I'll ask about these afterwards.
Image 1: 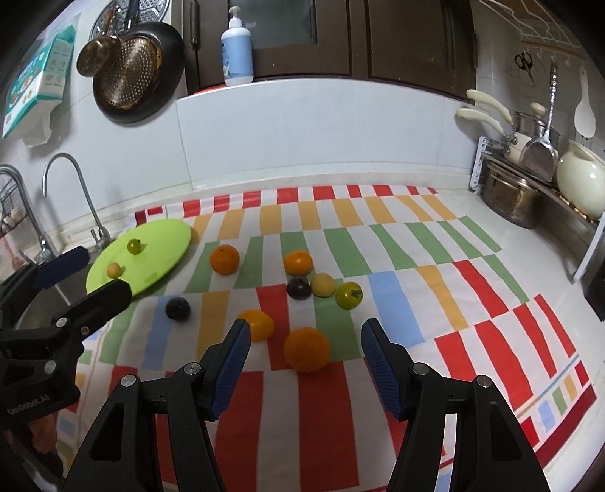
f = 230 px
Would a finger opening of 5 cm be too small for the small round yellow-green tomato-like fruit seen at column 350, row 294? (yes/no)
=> No.
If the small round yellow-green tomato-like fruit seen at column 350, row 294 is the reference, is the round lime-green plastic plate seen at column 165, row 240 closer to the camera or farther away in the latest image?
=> farther
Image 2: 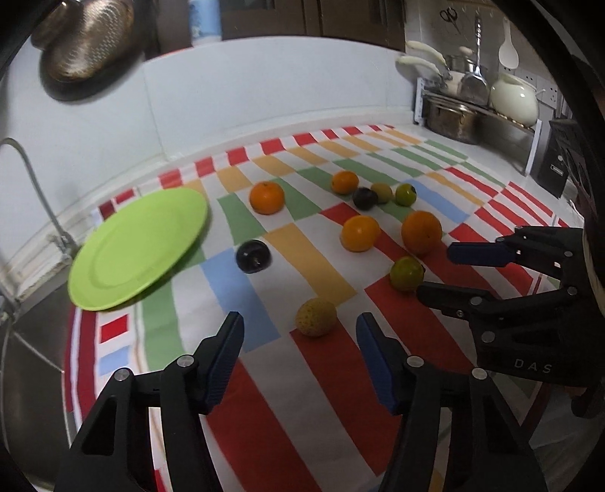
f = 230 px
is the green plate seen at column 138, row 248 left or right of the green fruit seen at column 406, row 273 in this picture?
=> left
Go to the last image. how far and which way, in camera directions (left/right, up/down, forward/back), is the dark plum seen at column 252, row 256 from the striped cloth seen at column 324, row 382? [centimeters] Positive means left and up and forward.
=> [5.5, 7.9, 5.8]
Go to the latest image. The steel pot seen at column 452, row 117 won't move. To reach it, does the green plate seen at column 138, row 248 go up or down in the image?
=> up
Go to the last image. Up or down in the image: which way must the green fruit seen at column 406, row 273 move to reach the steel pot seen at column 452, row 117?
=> up
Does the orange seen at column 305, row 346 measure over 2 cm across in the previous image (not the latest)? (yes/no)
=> Yes.
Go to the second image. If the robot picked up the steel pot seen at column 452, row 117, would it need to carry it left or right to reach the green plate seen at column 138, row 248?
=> left
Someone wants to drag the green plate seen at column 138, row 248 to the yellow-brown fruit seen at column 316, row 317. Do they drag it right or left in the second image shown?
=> right
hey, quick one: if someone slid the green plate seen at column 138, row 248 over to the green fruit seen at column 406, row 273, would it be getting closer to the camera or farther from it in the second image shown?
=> closer
